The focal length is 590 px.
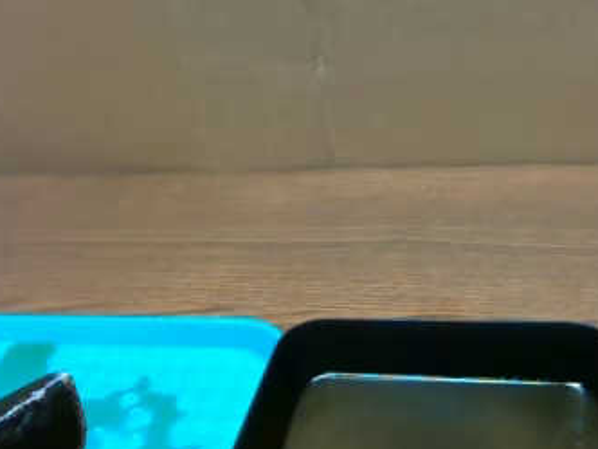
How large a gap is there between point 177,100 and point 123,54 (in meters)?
0.074

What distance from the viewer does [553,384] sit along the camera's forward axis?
323 millimetres

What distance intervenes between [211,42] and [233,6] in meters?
0.048

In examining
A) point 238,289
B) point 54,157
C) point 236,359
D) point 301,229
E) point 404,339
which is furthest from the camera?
point 54,157

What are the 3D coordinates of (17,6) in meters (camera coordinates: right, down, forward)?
(-0.310, -0.242, 0.665)

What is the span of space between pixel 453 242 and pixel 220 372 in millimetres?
218

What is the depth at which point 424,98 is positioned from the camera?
0.586 metres

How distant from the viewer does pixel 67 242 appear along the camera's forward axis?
0.597 metres

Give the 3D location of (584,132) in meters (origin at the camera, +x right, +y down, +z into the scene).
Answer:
(0.290, -0.093, 0.562)

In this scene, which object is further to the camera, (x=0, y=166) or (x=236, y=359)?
(x=0, y=166)

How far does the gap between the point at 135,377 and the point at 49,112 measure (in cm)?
45.7

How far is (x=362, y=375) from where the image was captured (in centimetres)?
35.7

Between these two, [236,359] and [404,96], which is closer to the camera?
[236,359]

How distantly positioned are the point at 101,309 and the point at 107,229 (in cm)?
14.7

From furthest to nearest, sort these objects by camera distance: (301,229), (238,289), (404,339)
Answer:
(301,229)
(238,289)
(404,339)

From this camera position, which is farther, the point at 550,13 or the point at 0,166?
the point at 0,166

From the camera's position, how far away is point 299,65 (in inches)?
23.76

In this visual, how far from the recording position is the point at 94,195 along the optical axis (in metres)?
0.693

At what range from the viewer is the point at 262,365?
0.384 metres

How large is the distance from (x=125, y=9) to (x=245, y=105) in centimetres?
15.9

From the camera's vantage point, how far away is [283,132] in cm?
65.2

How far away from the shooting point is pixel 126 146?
2.386 feet

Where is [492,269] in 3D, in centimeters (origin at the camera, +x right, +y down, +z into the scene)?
(15.0, 3.5, 44.0)
